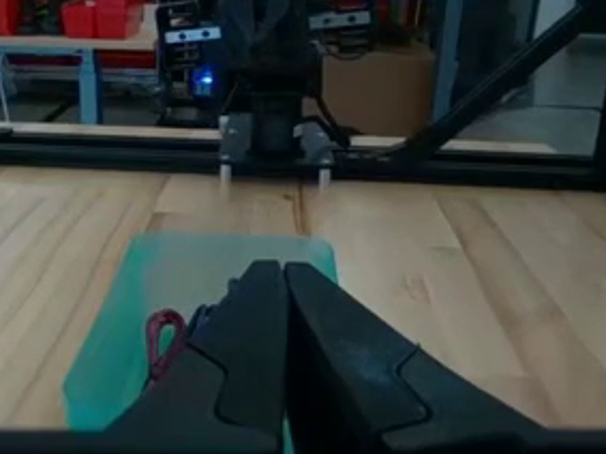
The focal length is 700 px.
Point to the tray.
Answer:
(110,352)

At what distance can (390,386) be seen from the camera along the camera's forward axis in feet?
0.227

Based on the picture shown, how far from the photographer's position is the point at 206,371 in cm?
7.0

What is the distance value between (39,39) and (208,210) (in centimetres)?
167.6

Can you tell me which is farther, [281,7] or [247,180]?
[247,180]

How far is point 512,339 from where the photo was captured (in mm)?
491

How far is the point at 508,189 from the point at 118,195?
1.374 ft

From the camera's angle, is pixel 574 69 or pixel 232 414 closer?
pixel 232 414

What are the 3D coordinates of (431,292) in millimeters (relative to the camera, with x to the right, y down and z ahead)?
(95, 49, 544)

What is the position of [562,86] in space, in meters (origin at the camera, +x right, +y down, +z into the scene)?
(1.373, -0.757, 3.831)

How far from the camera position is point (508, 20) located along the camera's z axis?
2986 mm

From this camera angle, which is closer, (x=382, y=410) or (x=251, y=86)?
(x=382, y=410)

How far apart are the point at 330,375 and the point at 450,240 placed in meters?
0.576

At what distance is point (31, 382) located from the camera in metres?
0.402

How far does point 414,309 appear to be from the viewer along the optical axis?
0.521 meters

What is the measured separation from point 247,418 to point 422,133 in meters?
0.751

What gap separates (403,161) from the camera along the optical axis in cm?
78.4

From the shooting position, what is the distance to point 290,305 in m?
0.089
